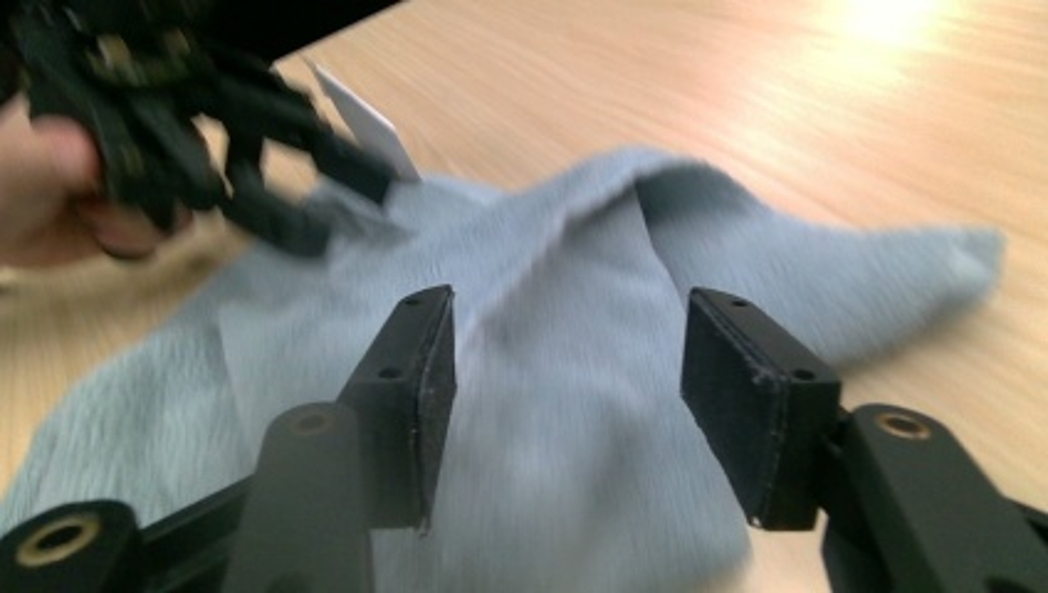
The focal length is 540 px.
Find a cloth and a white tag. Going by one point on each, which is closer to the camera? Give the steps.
Cloth: pixel (587, 505), depth ≈ 17.1 cm
White tag: pixel (371, 129), depth ≈ 28.5 cm
Compare the depths: 17.1 < 28.5
Closer: cloth
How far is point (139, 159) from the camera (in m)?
0.184
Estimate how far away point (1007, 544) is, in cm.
4.8
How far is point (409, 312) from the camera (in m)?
0.094
